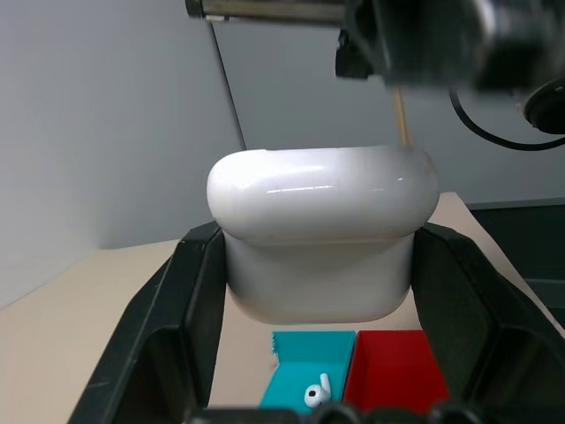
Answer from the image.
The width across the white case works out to 1.8 inches.
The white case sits 3.0 inches from the camera.
